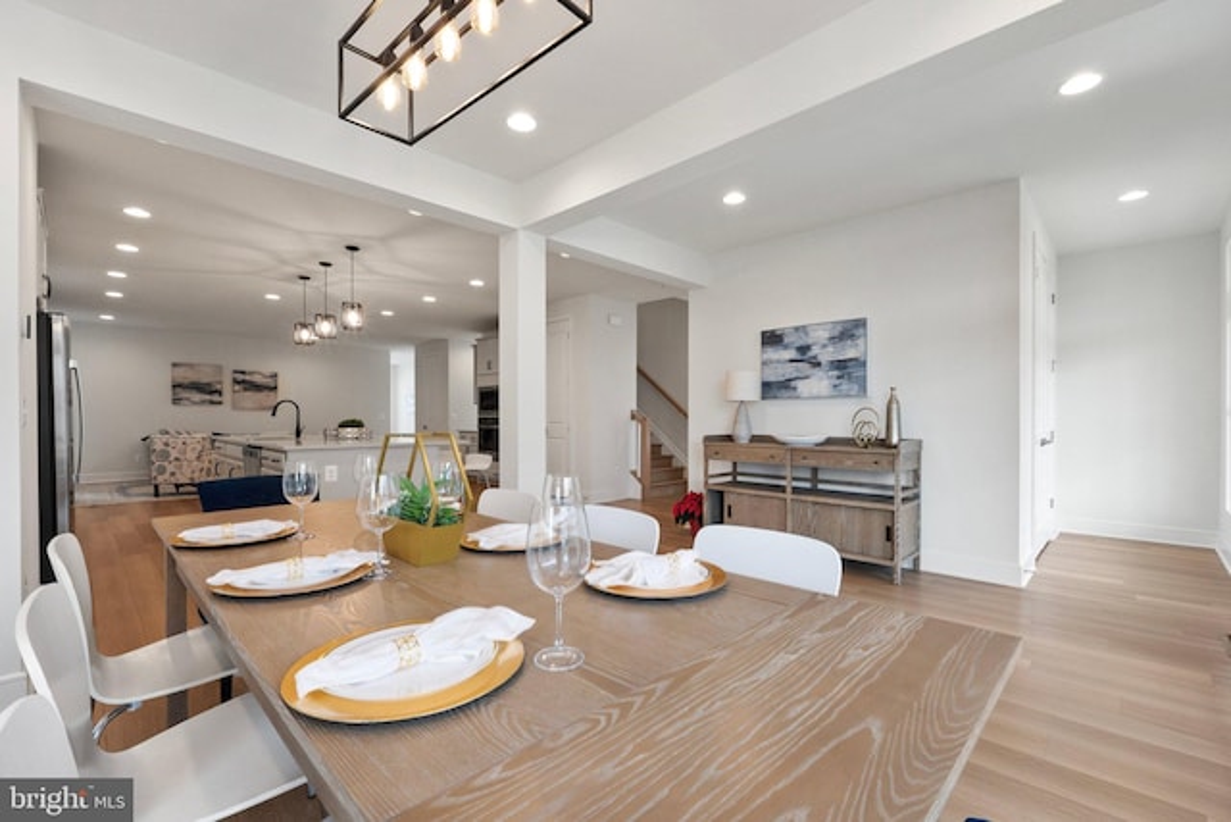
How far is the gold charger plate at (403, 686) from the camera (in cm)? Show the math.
Edges: (280, 694), (524, 652)
Real span ~ 31.3 cm
Span in the image = sqrt((524 - 280)**2 + (694 - 652)**2) = 248 px
Focal length ~ 550 px
Depth = focal length * real span / span in the image = 550 * 31.3 / 248 = 69.4 cm
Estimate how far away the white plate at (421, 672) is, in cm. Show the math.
Edges: (325, 690), (490, 663)
Real span ~ 22.9 cm
Span in the image = sqrt((490 - 325)**2 + (690 - 663)**2) = 167 px
Depth = focal length * real span / span in the image = 550 * 22.9 / 167 = 75.4 cm
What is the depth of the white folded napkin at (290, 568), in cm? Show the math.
Edges: (208, 584), (375, 558)
Real span ~ 37.5 cm
Span in the image = sqrt((375 - 208)**2 + (584 - 558)**2) = 169 px
Depth = focal length * real span / span in the image = 550 * 37.5 / 169 = 122.0 cm
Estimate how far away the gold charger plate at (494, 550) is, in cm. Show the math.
Edges: (460, 545), (524, 551)
Real span ~ 17.0 cm
Span in the image = sqrt((524 - 460)**2 + (551 - 545)**2) = 64 px
Depth = focal length * real span / span in the image = 550 * 17.0 / 64 = 146.1 cm
